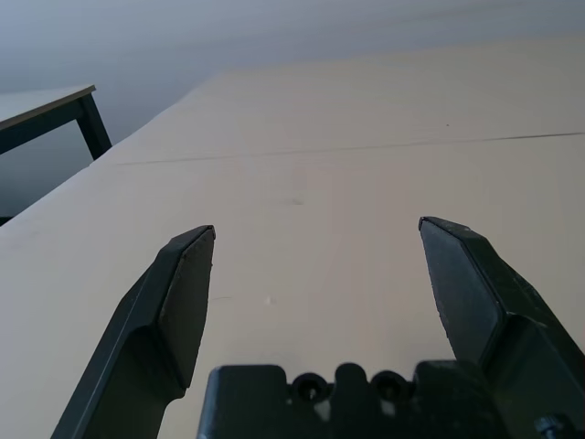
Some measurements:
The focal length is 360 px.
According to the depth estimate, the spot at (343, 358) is 18.7 centimetres from the camera.
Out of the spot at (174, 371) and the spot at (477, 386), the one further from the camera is the spot at (174, 371).
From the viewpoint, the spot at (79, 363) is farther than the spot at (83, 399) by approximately 13.7 centimetres.
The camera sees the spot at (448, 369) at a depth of 6.3 centimetres.
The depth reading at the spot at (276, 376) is 6.4 centimetres.
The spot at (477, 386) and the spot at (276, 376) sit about 3.4 centimetres from each other.
